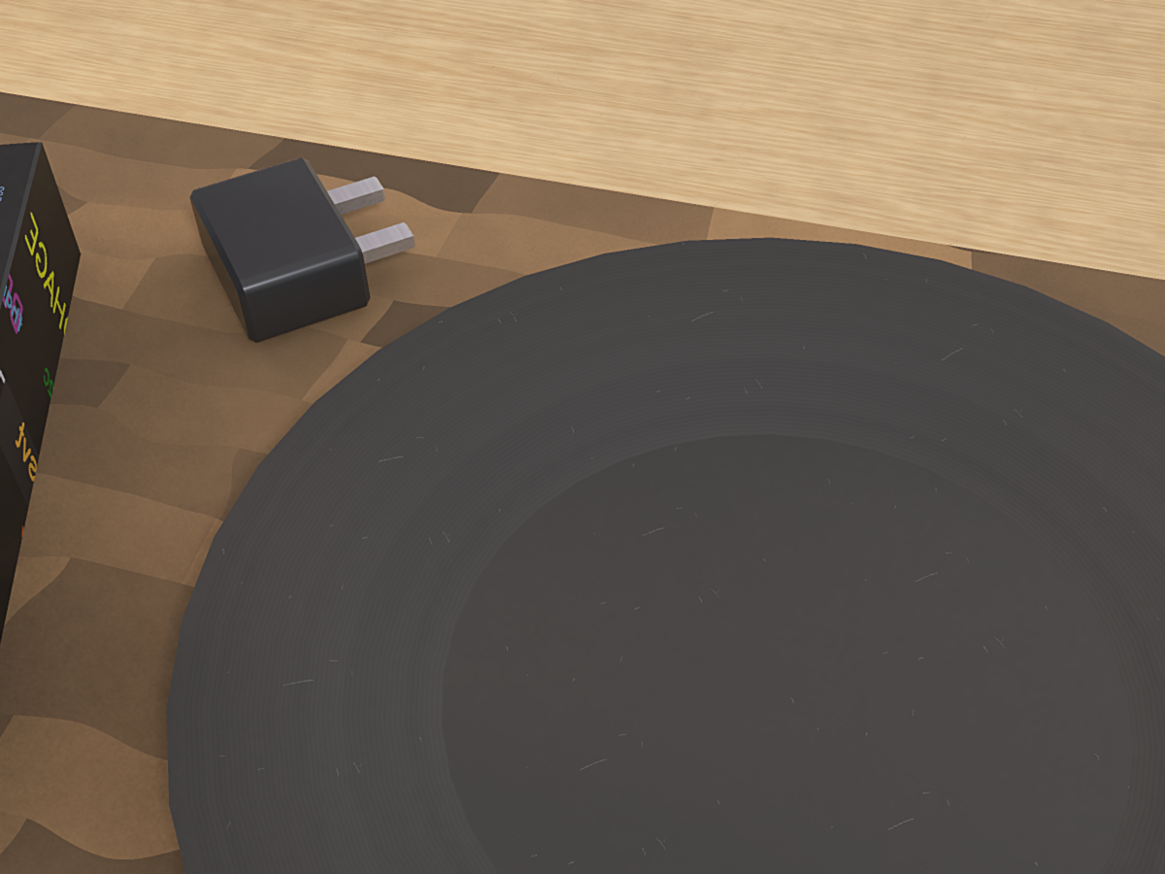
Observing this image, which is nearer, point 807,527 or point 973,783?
point 973,783

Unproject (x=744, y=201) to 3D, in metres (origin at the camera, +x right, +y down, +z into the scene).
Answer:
(0.146, -0.213, 1.382)

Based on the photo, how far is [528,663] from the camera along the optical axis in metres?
0.321

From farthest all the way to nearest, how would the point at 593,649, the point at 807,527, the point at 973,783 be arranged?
the point at 807,527 > the point at 593,649 > the point at 973,783

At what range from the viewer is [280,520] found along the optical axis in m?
0.330

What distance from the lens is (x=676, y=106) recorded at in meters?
1.482

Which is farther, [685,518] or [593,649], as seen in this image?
[685,518]

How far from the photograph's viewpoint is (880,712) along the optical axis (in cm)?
31.1

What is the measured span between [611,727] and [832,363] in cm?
11.1

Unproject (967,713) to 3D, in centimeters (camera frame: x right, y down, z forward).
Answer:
(7.8, 5.6, 31.0)

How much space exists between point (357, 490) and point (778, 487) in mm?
96

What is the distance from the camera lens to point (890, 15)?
1.580m

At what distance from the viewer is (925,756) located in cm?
30.4

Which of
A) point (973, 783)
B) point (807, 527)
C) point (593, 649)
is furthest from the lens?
point (807, 527)

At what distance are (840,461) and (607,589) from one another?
0.066 metres

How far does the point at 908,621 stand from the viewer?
0.326 meters

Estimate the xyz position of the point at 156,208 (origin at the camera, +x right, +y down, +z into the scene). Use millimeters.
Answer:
(-120, -65, 432)

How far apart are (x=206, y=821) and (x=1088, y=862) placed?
165 mm

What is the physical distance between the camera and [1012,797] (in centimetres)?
29.7

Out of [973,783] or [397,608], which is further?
[397,608]

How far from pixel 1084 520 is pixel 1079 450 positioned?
0.059 ft

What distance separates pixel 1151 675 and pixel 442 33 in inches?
53.95

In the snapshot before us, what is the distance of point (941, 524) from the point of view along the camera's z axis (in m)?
0.343
